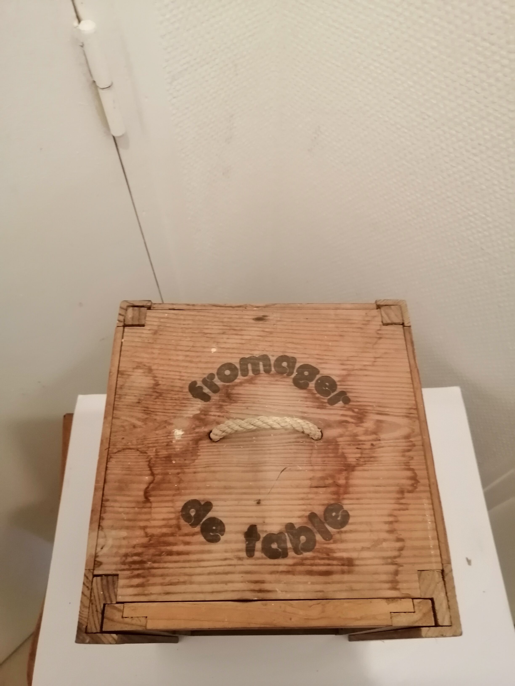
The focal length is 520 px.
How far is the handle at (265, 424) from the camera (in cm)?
42.3
